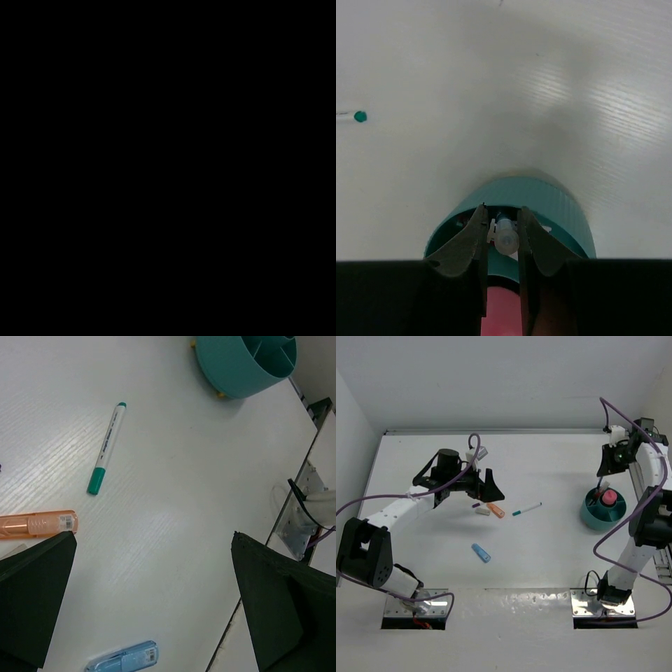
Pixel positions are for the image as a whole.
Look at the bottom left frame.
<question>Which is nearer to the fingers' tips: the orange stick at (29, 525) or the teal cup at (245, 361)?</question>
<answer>the orange stick</answer>
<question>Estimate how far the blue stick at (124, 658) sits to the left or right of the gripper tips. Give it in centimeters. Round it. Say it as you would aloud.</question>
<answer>left four centimetres</answer>
